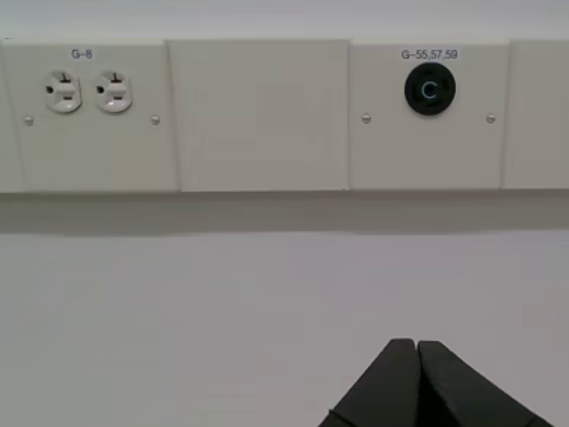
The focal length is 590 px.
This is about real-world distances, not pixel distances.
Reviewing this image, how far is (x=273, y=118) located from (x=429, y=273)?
0.662 feet

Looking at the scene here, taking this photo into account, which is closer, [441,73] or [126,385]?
[441,73]

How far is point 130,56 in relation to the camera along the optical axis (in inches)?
17.50

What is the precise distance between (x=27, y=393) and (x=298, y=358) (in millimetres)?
271

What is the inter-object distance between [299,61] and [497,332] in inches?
12.23

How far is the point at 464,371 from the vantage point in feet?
0.278

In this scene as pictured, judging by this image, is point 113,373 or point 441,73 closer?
point 441,73

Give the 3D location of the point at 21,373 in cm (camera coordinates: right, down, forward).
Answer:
(-25.3, 15.6, 59.4)

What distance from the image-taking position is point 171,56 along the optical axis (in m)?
0.442

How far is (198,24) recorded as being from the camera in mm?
467

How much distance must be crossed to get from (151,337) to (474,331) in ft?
1.009

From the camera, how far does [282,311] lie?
54.8 cm

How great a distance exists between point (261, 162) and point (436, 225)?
0.546ft

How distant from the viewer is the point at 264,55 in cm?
43.5

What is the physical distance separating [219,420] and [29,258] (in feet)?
0.769

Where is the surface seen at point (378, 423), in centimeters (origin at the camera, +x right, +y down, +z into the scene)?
(1.1, 2.5, 6.9)

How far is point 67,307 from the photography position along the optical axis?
1.863 ft

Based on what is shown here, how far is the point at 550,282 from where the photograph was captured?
514 mm

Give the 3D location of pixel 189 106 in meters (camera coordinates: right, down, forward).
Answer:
(-0.068, -0.078, 0.452)

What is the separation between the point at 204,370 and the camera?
1.886 feet
